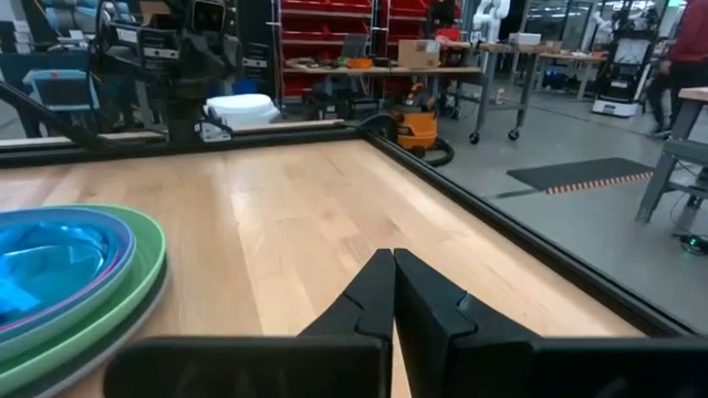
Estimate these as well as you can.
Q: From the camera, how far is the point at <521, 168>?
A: The point at <521, 168> is at a depth of 3290 mm.
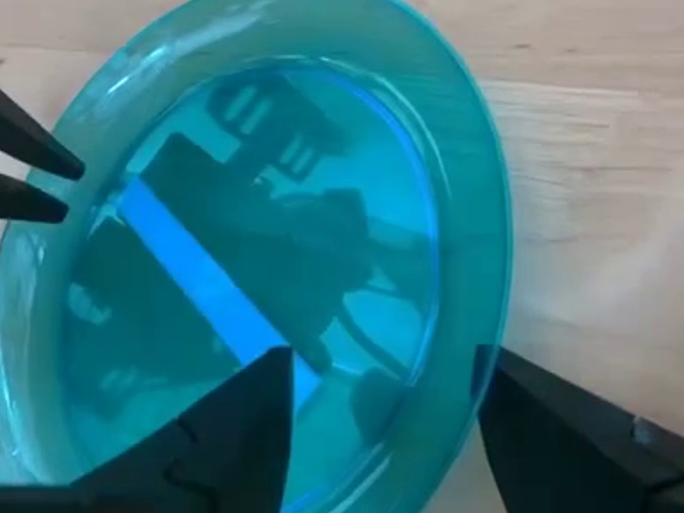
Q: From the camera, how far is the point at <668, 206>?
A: The point at <668, 206> is at a depth of 108 mm.
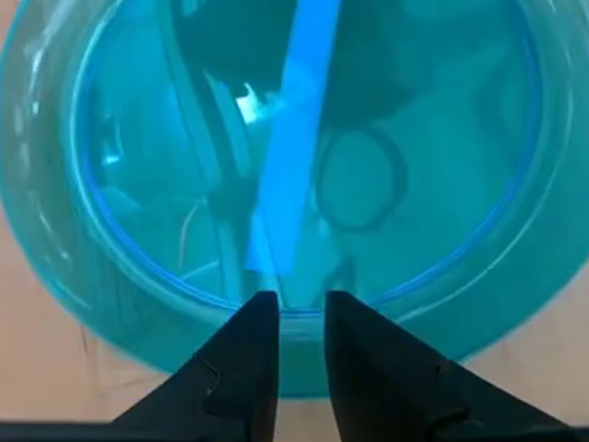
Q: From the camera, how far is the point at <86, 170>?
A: The point at <86, 170> is at a depth of 136 mm.
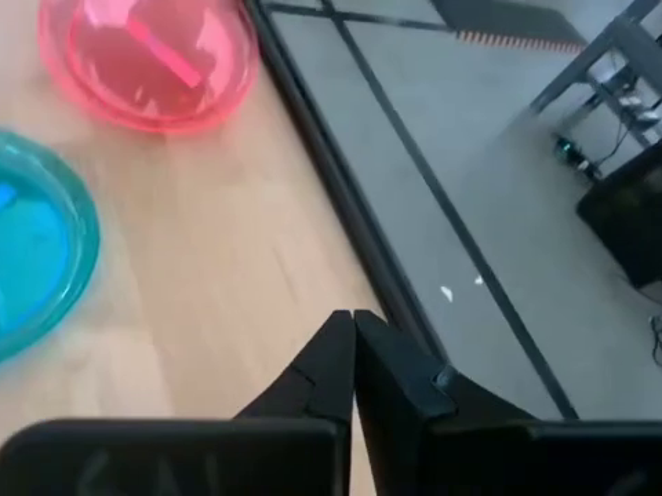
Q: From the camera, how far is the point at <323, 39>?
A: The point at <323, 39> is at a depth of 2128 mm.
